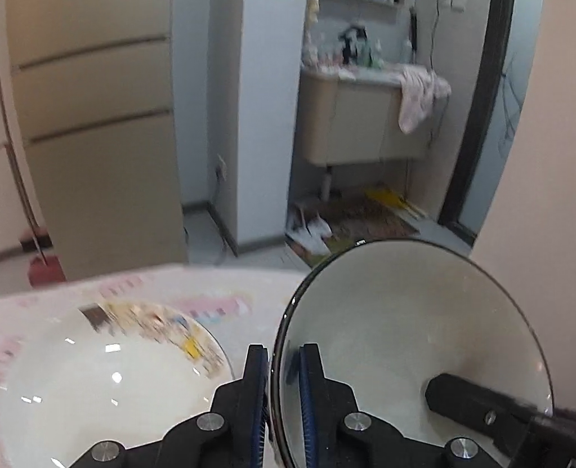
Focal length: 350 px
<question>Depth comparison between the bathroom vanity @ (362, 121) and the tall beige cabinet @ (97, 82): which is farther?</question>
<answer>the bathroom vanity</answer>
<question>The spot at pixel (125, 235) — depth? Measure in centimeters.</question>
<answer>117.4 cm</answer>
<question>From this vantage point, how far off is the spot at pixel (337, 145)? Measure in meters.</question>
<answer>1.483 m</answer>
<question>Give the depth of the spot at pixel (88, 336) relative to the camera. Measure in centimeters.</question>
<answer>27.8 cm</answer>
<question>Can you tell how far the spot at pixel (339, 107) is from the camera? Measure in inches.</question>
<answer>53.6 in</answer>
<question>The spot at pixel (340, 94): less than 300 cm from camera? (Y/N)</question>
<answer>Y</answer>
